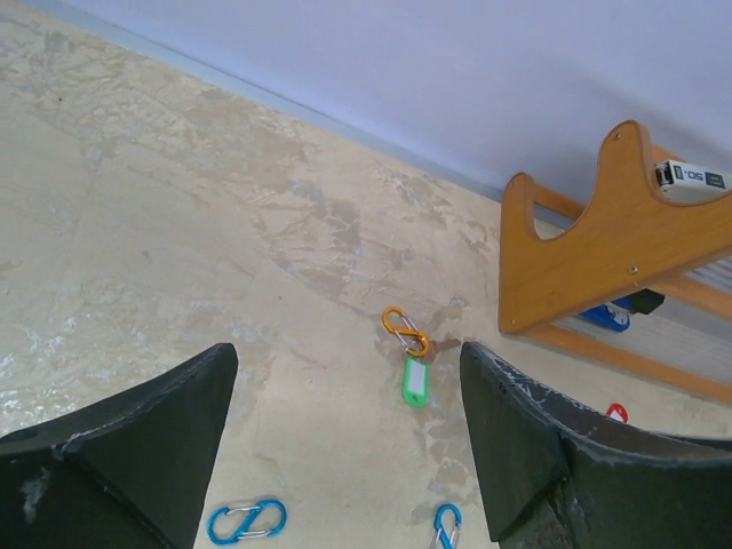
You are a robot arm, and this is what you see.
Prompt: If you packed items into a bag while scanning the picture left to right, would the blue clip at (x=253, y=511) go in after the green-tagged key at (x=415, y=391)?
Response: no

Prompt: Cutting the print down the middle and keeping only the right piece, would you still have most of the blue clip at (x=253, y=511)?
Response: no

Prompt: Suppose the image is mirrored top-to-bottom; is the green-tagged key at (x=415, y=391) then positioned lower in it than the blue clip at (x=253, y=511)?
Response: yes

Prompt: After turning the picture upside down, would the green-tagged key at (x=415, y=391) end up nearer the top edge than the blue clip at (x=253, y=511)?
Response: no

